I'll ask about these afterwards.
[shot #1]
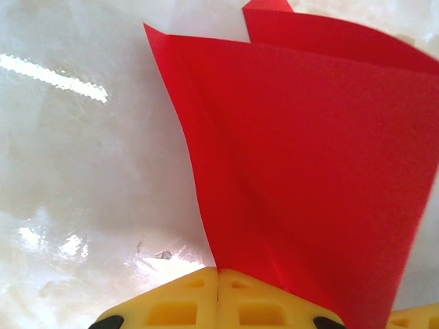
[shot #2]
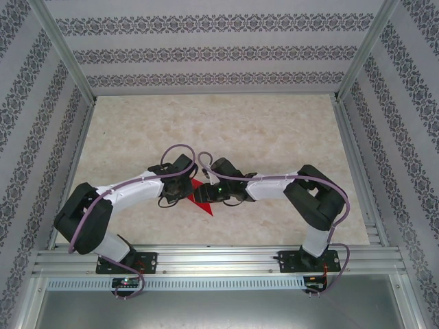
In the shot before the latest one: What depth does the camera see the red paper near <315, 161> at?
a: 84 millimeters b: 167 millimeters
a
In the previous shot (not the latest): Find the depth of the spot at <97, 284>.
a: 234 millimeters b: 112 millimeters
b
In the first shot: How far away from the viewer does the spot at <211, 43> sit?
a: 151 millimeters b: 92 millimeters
b
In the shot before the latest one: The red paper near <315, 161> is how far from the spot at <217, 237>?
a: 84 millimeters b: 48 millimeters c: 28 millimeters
b
